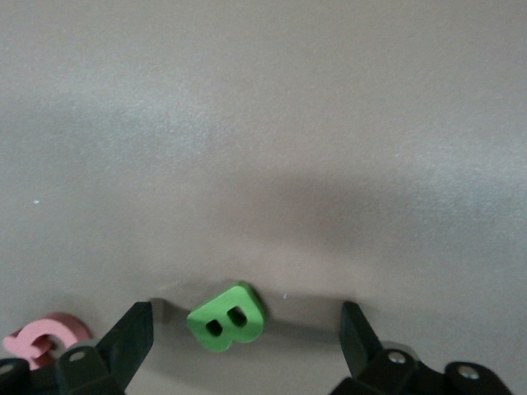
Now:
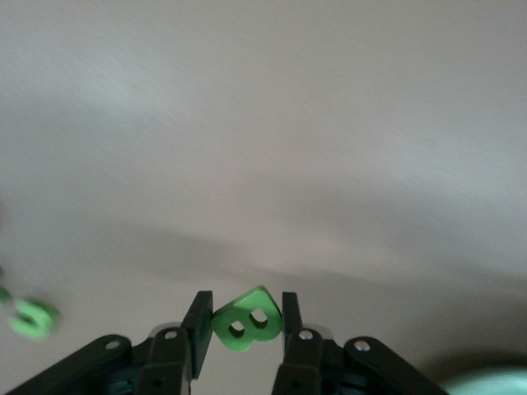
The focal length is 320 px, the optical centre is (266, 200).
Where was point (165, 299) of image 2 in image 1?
out of view
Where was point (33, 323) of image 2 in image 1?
out of view
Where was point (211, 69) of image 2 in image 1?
[429, 126]
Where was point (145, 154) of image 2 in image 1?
[323, 256]
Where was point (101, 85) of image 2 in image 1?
[258, 156]
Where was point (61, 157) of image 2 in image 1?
[195, 263]
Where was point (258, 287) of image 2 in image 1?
moved
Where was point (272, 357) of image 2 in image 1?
out of view
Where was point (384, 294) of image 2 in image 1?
out of view
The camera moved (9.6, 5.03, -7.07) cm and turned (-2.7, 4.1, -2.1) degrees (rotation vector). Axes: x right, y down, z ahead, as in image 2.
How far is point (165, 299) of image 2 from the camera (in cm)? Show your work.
In image 1: out of view, so can't triangulate
Estimated depth ≈ 23.0 cm
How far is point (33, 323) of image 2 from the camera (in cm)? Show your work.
In image 1: out of view, so can't triangulate
Estimated depth ≈ 23.0 cm
